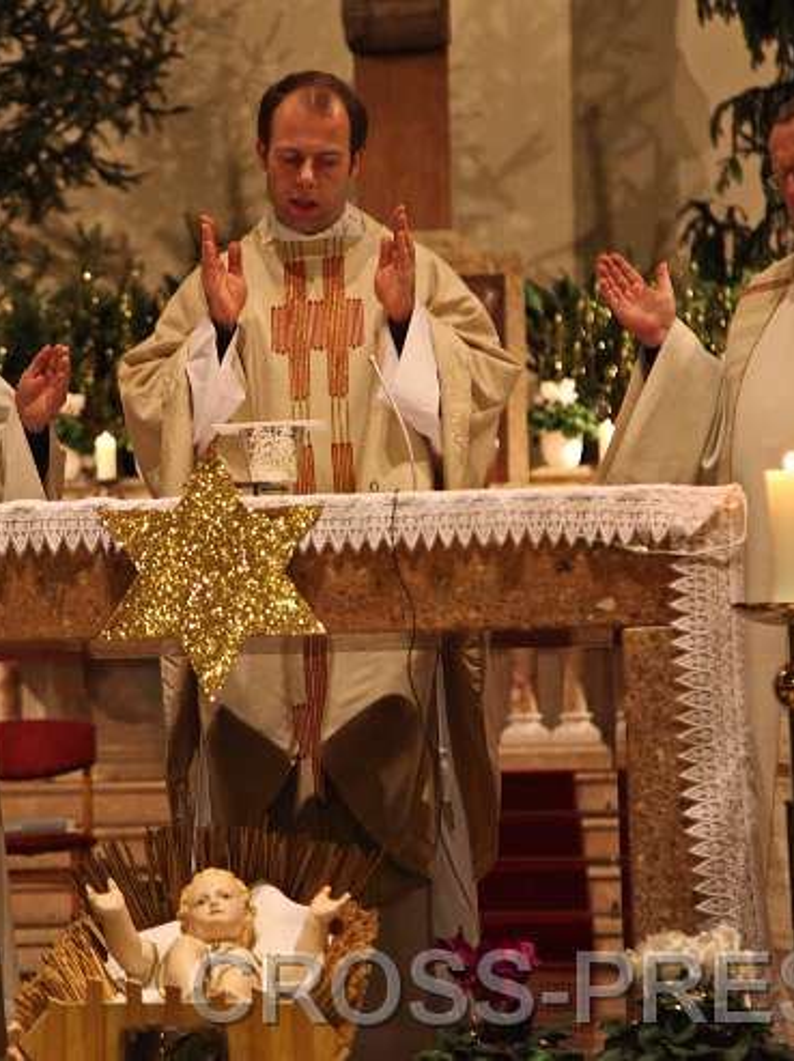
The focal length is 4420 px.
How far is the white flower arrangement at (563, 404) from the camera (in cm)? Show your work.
Endpoints: (528, 420), (599, 420)
True size ≈ 26.2 cm
Size in the image = 599 - 528 = 71 px
Depth = focal length * true size / size in the image = 4420 * 26.2 / 71 = 1631.0 cm
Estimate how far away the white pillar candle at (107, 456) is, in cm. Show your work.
Endpoints: (105, 429), (105, 483)
True size ≈ 19.3 cm
Size in the image = 483 - 429 = 54 px
Depth = focal length * true size / size in the image = 4420 * 19.3 / 54 = 1579.7 cm
